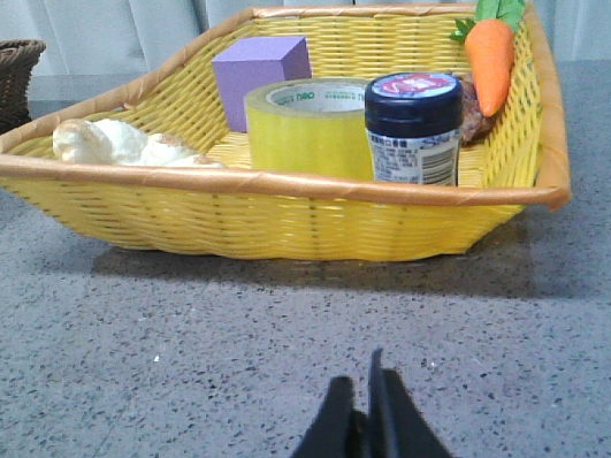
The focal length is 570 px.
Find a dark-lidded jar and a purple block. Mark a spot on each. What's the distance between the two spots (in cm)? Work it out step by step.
Dark-lidded jar: pixel (413, 128), depth: about 26.2 cm
Purple block: pixel (261, 75), depth: about 44.3 cm
Gap in the image plane: about 13.0 cm
Depth gap = 44.3 - 26.2 = 18.1 cm
Straight-line distance = sqrt(gap in the image plane^2 + depth gap^2) = sqrt(13.0^2 + 18.1^2) = 22.3 cm
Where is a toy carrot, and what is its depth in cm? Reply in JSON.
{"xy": [491, 59], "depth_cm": 42.8}
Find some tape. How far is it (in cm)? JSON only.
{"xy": [307, 129], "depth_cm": 32.9}
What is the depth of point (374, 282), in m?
0.284
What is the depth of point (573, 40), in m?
0.689
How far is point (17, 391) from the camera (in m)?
0.230
